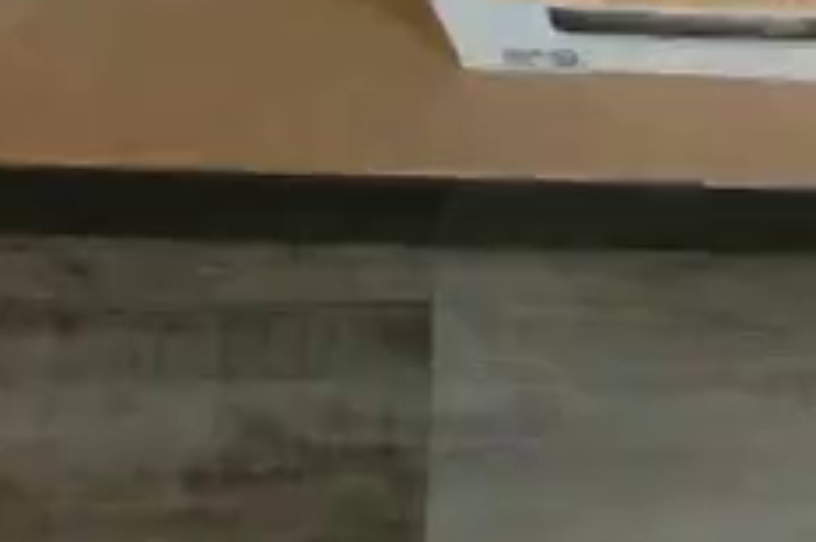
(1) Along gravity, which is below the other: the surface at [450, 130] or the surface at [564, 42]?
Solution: surface at [450, 130]
